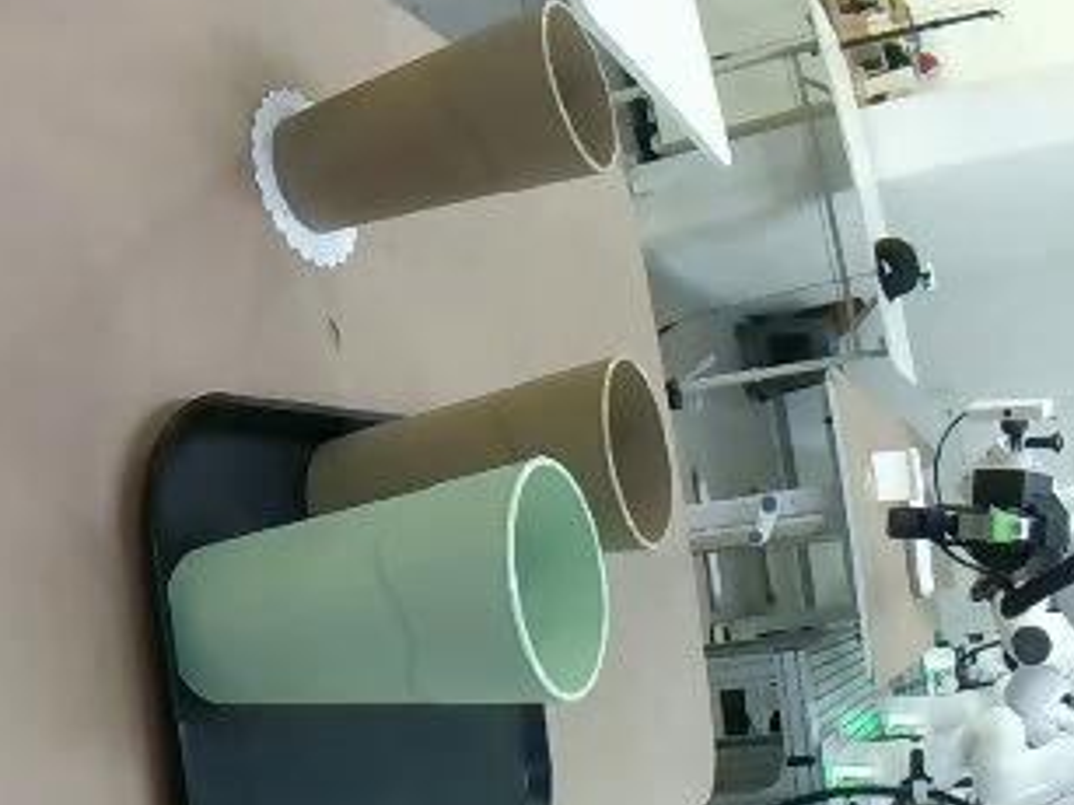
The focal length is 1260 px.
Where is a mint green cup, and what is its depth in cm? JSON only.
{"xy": [456, 589], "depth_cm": 42.0}
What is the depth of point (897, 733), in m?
2.645
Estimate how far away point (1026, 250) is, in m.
4.298
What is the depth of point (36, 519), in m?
0.450
